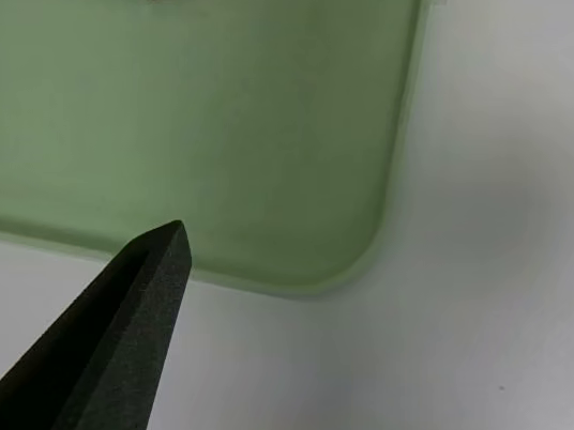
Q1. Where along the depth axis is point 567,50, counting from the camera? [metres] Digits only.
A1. 0.23

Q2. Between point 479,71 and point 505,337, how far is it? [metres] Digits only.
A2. 0.09

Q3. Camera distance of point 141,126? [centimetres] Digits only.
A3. 27

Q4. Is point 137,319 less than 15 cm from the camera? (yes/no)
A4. Yes

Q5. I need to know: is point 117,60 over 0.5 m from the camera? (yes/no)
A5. No

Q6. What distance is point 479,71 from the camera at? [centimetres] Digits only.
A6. 24

